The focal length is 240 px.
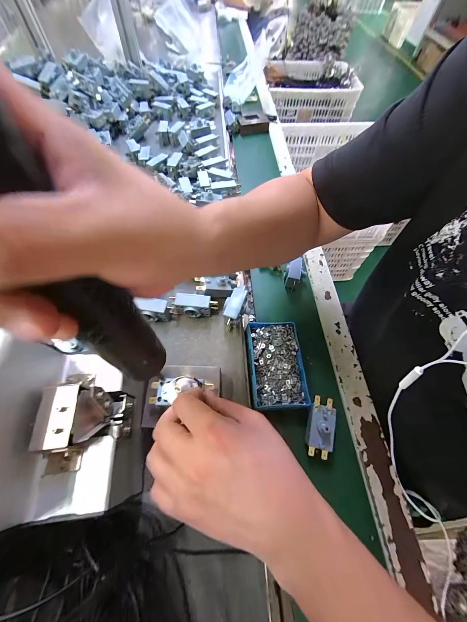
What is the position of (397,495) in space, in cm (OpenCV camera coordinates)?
(18.2, 20.5, 26.3)

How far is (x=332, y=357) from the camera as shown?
1.122 feet

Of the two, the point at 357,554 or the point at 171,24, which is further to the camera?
the point at 171,24

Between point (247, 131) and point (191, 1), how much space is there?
119.7 centimetres

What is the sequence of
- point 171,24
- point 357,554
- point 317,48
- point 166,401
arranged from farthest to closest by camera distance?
point 317,48 > point 171,24 > point 166,401 > point 357,554

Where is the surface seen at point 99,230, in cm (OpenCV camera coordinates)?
(-4.2, -2.5, 7.4)

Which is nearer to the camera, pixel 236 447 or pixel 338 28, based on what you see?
pixel 236 447

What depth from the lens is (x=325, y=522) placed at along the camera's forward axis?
0.16 metres

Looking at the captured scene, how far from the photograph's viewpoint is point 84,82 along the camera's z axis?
1.619 feet

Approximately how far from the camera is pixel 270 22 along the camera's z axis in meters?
1.22

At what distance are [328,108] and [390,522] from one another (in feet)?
5.00

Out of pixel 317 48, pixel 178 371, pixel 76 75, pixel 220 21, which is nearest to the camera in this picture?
pixel 178 371

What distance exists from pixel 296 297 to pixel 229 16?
5.070 feet

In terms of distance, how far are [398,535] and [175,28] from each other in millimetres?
1166

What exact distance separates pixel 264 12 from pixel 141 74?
119.9cm

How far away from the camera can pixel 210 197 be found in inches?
16.30

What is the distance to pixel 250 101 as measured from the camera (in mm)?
700

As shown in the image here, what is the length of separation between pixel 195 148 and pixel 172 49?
69.9cm

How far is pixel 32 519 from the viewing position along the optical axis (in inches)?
6.59

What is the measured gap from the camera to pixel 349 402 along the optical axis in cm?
31.2

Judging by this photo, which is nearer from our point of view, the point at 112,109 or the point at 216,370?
the point at 216,370

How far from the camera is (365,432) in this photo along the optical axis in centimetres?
29.4

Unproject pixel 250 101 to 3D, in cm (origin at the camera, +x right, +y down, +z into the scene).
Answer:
(5.2, -62.1, 70.3)
